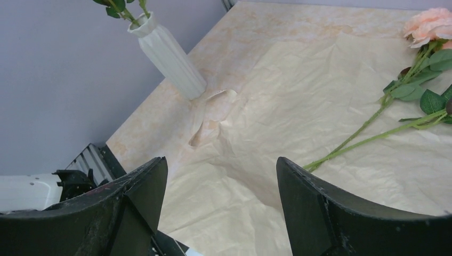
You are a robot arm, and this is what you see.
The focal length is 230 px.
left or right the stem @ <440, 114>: right
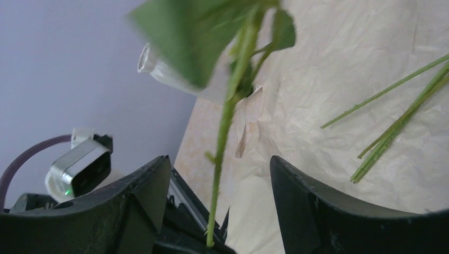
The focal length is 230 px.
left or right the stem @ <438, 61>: right
